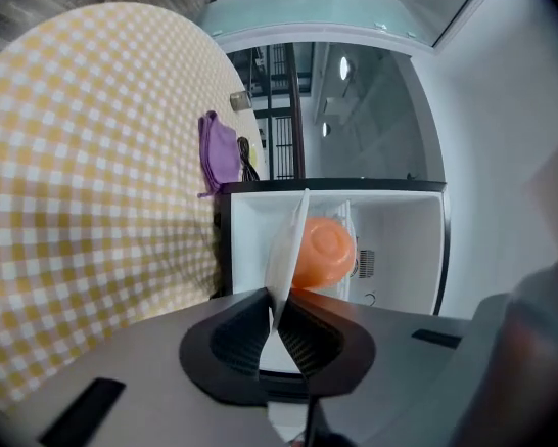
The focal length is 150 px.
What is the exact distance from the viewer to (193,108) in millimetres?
195

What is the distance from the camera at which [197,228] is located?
0.231m

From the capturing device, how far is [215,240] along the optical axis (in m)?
0.282

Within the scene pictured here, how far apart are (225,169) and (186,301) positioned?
24.1 cm

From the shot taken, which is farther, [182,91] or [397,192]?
[397,192]

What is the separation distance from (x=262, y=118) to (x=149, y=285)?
4.110 feet

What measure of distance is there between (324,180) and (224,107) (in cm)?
29.6

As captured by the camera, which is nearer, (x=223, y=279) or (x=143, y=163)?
(x=143, y=163)

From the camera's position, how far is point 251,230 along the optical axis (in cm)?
35.6

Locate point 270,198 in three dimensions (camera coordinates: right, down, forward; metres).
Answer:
(-0.016, -0.044, 0.276)

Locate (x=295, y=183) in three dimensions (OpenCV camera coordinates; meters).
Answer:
(0.029, -0.067, 0.253)

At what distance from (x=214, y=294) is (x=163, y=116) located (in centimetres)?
29.5

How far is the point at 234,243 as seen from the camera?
26.7cm

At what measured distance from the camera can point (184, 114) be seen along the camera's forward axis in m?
0.177

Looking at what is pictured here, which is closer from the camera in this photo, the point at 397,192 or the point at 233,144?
the point at 397,192

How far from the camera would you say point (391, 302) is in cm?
37.1

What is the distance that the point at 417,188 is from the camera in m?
0.222

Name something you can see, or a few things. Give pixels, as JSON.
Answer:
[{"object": "plate", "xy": [283, 243]}]
